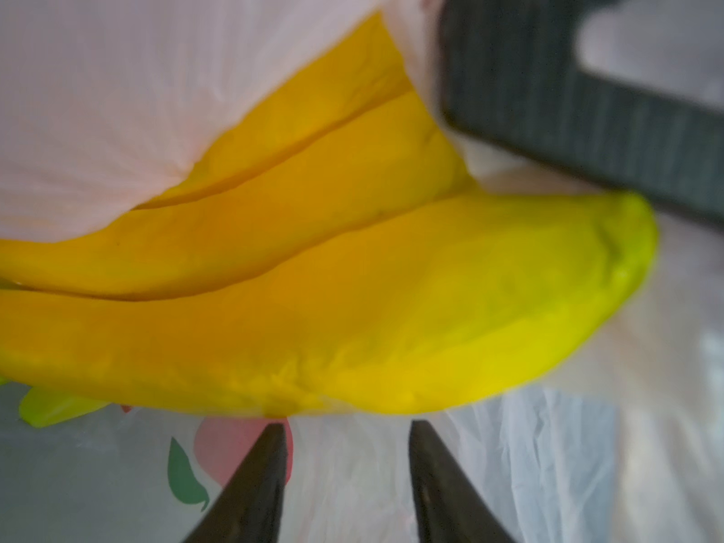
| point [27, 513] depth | 0.143 m |
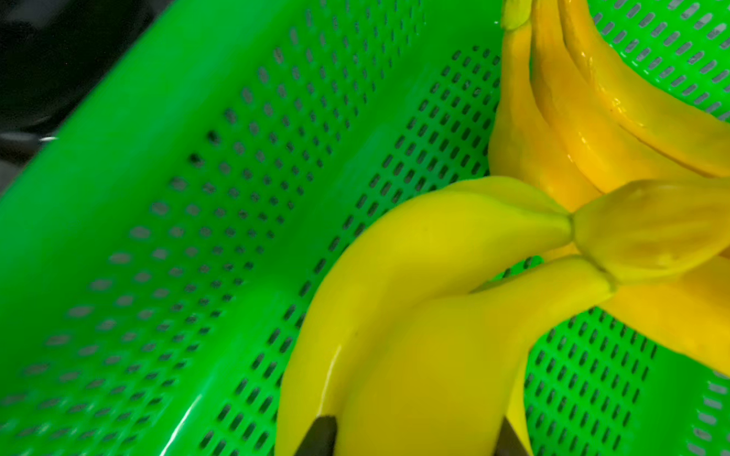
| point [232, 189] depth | 0.132 m |
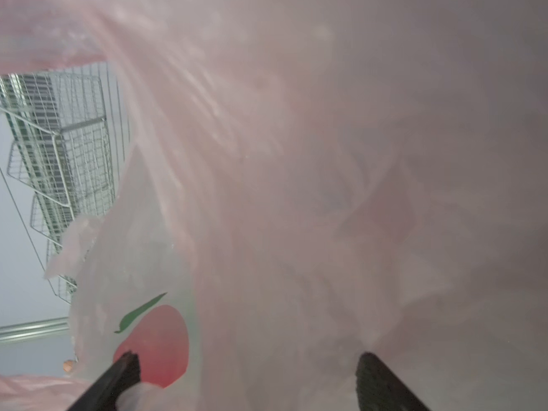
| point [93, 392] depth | 0.072 m |
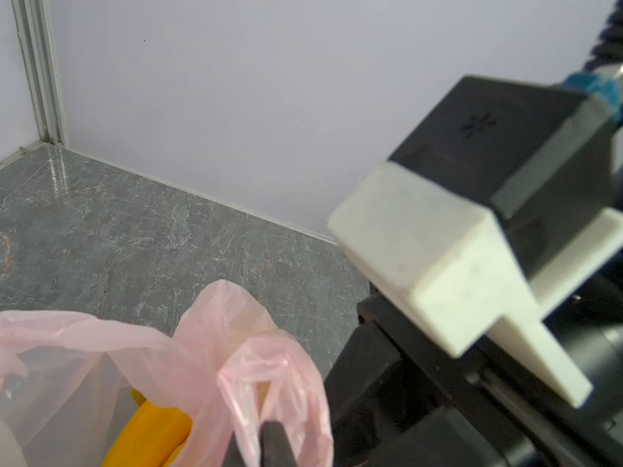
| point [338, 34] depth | 0.510 m |
